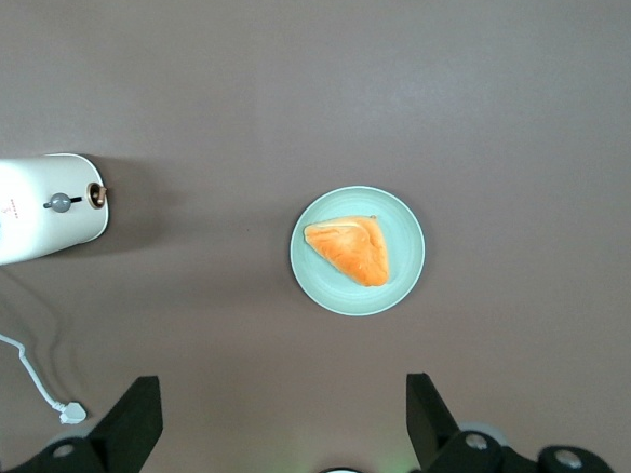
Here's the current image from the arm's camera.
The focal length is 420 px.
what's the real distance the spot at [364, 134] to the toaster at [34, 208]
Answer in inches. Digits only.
17.3
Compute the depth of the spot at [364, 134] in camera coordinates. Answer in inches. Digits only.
23.9
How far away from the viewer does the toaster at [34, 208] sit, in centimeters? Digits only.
48.9
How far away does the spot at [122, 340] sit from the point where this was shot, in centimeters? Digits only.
69.1
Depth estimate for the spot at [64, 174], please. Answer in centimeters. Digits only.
54.7
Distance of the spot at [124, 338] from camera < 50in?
yes
